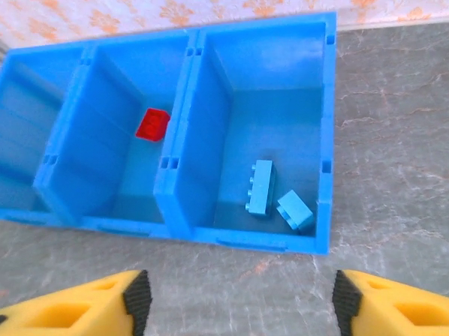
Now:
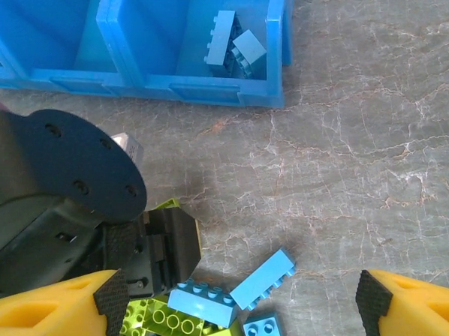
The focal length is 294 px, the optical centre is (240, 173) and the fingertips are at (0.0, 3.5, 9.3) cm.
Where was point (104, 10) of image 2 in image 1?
[160, 183]
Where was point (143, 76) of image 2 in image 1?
[191, 230]
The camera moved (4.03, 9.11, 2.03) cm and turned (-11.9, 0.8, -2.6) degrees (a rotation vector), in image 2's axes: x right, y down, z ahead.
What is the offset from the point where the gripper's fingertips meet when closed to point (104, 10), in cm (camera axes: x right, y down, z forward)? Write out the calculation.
Match in image 1: (160, 183)
Lens distortion: small
Corrected for the turn = (160, 183) rotated by (11.9, -0.8, 2.6) degrees = (155, 118)
Parallax in y = 118 - 10 = 108 px
Pixels from centre = 118 - 173 = -55 px
Depth = (focal length × move down - pixels from centre × move ahead) / parallax = (294 × 9.11 - (-55) × 2.03) / 108 = (2678.34 - (-111.65)) / 108 = 2789.99 / 108 = 25.8 cm
Right of the camera = (x - centre x) × depth / focal length = (104 - 240) × 25.8 / 294 = -11.9 cm
Down from the camera = (y - centre y) × depth / focal length = (10 - 173) × 25.8 / 294 = -14.3 cm
From the fingertips = (right, down, depth) - fingertips = (-11.9, -14.3, 25.8) - (0.0, 3.5, 9.3) = (-11.9, -17.8, 16.5) cm
Between the fingers? no
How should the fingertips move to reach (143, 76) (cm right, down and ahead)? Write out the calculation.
Match in image 1: (191, 230)
Lens distortion: small
Corrected for the turn = (191, 230) rotated by (11.9, -0.8, 2.6) degrees = (187, 166)
Parallax in y = 166 - 76 = 90 px
Pixels from centre = 166 - 173 = -7 px
Depth = (focal length × move down - pixels from centre × move ahead) / parallax = (294 × 9.11 - (-7) × 2.03) / 90 = (2678.34 - (-14.21)) / 90 = 2692.55 / 90 = 29.9 cm
Right of the camera = (x - centre x) × depth / focal length = (143 - 240) × 29.9 / 294 = -9.9 cm
Down from the camera = (y - centre y) × depth / focal length = (76 - 173) × 29.9 / 294 = -9.9 cm
From the fingertips = (right, down, depth) - fingertips = (-9.9, -9.9, 29.9) - (0.0, 3.5, 9.3) = (-9.9, -13.4, 20.6) cm
Between the fingers? no
